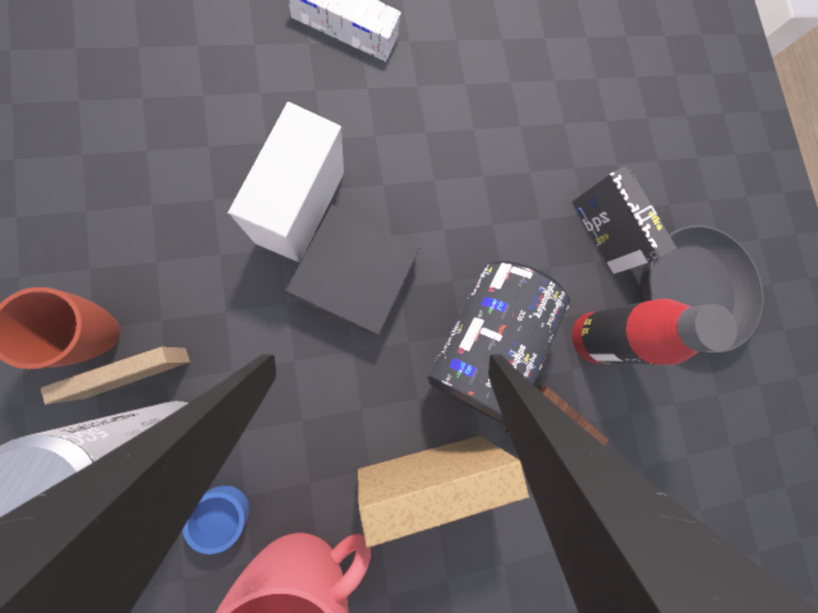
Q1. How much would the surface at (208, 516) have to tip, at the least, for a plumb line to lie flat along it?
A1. 90°

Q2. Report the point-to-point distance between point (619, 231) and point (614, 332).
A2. 0.100 meters

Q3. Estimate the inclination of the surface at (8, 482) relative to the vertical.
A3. 90°

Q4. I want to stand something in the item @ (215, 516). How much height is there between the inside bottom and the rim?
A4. 0.014 meters

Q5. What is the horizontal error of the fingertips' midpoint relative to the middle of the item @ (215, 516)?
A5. 0.158 meters

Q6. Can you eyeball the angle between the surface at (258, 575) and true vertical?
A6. 2°

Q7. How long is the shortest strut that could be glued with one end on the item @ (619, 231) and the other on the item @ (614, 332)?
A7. 0.042 meters

